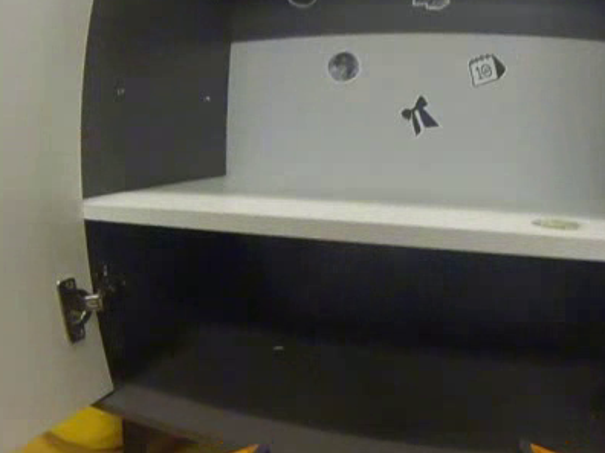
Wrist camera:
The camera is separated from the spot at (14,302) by 33.1 centimetres.
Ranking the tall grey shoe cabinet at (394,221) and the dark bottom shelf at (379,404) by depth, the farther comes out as the dark bottom shelf.
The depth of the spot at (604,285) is 45.3 centimetres.
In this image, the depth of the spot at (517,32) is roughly 48.8 centimetres.
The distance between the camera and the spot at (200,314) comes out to 57.2 centimetres.
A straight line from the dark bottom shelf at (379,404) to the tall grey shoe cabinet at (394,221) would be 19.5 centimetres long.
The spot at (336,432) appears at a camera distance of 34.8 centimetres.
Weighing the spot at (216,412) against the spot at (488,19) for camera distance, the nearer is the spot at (216,412).
